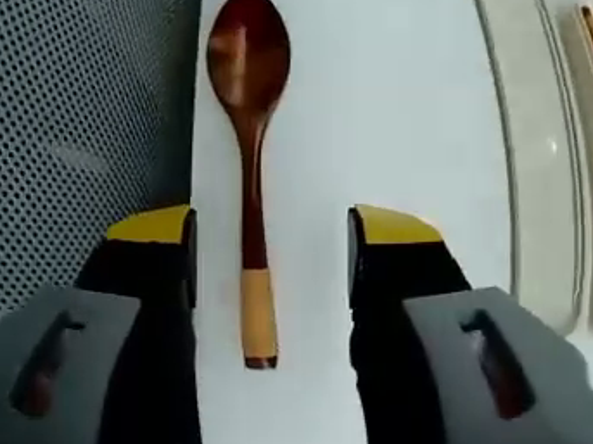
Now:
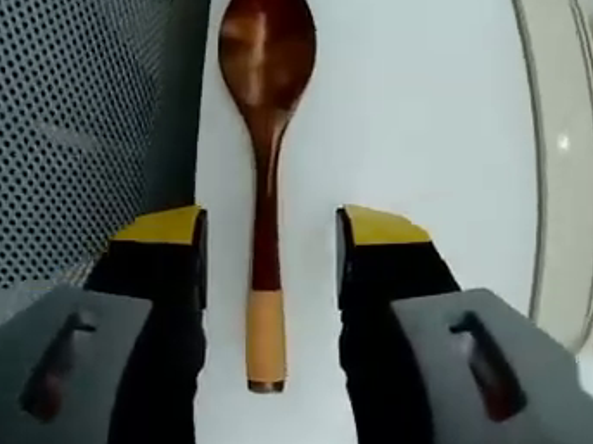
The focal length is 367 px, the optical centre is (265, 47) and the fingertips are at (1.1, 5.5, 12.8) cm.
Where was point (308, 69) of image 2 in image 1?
[284, 76]
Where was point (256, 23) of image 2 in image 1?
[238, 37]
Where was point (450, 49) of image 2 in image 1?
[416, 53]
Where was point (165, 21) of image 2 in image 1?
[162, 39]
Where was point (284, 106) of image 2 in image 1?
[264, 107]
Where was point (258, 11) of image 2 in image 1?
[239, 27]
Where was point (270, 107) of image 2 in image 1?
[252, 108]
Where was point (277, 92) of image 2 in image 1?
[257, 95]
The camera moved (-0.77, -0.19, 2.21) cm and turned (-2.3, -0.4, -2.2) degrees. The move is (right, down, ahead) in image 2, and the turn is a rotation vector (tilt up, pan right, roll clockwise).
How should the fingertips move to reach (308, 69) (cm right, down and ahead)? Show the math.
Same point in image 1: (284, 76)
Lens distortion: small
With the camera's turn undone = (284, 76) rotated by (2.3, 0.4, 2.2) degrees = (286, 62)
Disparity in x = 286 - 308 = -22 px
Pixels from centre = 286 - 265 = 21 px
Depth = (focal length × move right - pixels from centre × move ahead) / disparity = (367 × (-0.77) - 21 × 2.21) / (-22) = (-282.59 - 46.41) / (-22) = -329 / (-22) = 15.0 cm
Right of the camera = (x - centre x) × depth / focal length = (308 - 265) × 15.0 / 367 = 1.8 cm
Down from the camera = (y - centre y) × depth / focal length = (69 - 47) × 15.0 / 367 = 0.9 cm
From the fingertips = (right, down, depth) - fingertips = (1.8, 0.9, 15.0) - (1.1, 5.5, 12.8) = (0.7, -4.6, 2.2) cm
Between the fingers? no
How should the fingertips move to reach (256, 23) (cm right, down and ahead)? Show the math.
Same point in image 1: (238, 37)
Lens distortion: small
With the camera's turn undone = (238, 37) rotated by (2.3, 0.4, 2.2) degrees = (241, 21)
Disparity in x = 241 - 256 = -15 px
Pixels from centre = 241 - 265 = -24 px
Depth = (focal length × move right - pixels from centre × move ahead) / disparity = (367 × (-0.77) - (-24) × 2.21) / (-15) = (-282.59 - (-53.04)) / (-15) = -229.55 / (-15) = 15.3 cm
Right of the camera = (x - centre x) × depth / focal length = (256 - 265) × 15.3 / 367 = -0.4 cm
Down from the camera = (y - centre y) × depth / focal length = (23 - 47) × 15.3 / 367 = -1.0 cm
From the fingertips = (right, down, depth) - fingertips = (-0.4, -1.0, 15.3) - (1.1, 5.5, 12.8) = (-1.5, -6.5, 2.5) cm
Between the fingers? no
